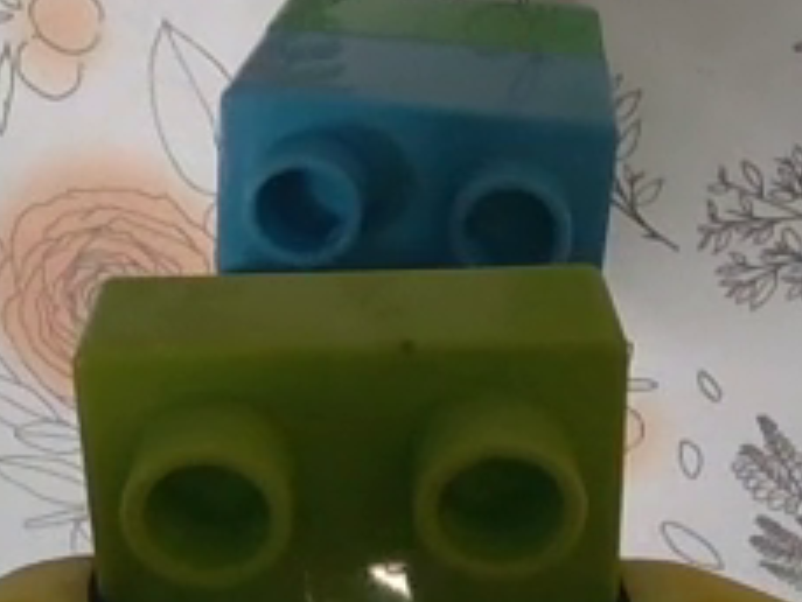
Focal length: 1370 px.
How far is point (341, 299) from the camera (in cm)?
8.4
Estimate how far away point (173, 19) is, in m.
0.19
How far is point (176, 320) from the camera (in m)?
0.08
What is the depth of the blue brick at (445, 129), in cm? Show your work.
True size ≈ 3.1 cm
Edge pixels: (218, 129), (614, 129)
Size in the image = 614 - 218 = 396 px
Depth = focal length × true size / size in the image = 1370 × 3.1 / 396 = 10.7 cm
